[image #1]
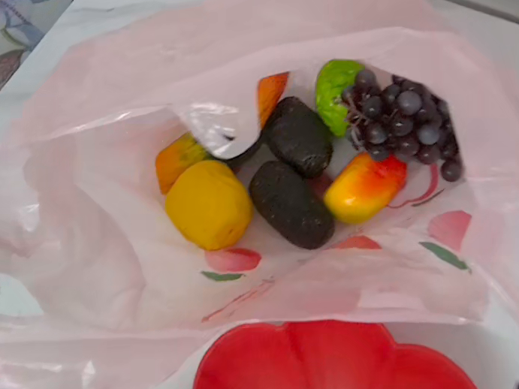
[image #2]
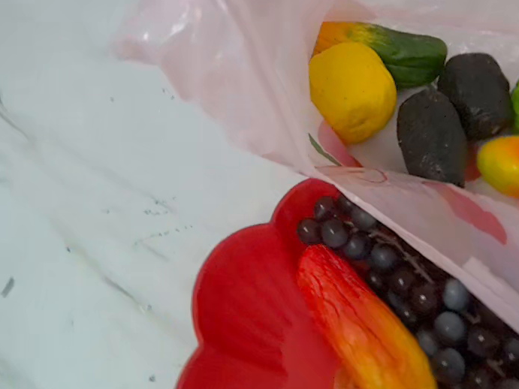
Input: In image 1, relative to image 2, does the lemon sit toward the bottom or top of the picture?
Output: bottom
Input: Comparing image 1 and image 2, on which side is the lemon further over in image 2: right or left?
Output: right
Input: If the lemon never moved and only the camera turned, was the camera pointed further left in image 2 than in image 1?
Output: yes
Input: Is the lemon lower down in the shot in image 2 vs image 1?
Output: no
